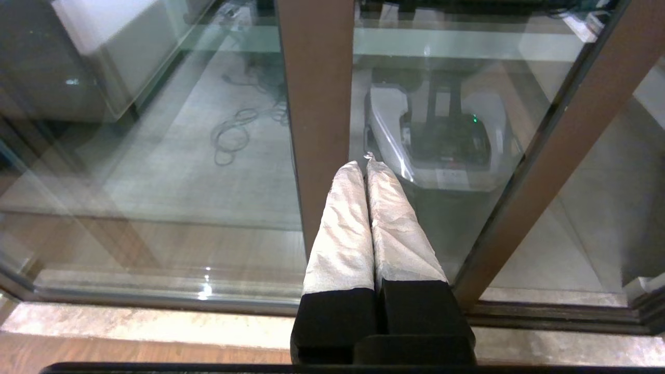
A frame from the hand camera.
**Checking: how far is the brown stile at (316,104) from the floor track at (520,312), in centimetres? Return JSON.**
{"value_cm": 94.9}

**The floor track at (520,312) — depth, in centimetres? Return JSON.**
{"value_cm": 100.3}

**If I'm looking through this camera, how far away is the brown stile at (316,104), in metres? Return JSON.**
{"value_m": 0.420}

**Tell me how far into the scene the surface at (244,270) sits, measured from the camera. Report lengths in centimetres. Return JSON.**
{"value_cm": 95.7}

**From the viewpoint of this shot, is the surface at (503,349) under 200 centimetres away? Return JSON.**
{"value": true}

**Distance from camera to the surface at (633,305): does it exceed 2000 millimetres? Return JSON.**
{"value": false}

